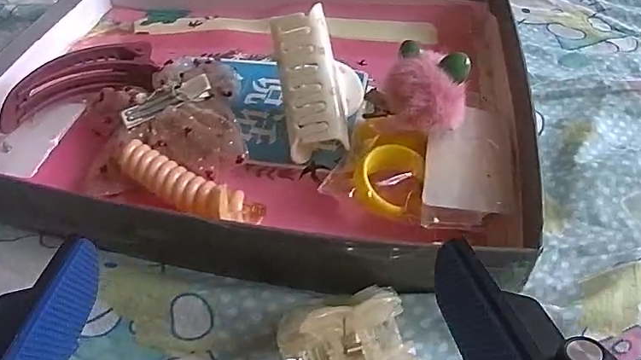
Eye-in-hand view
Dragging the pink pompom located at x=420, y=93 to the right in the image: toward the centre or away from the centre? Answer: away from the centre
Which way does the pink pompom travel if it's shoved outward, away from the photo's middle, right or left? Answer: right
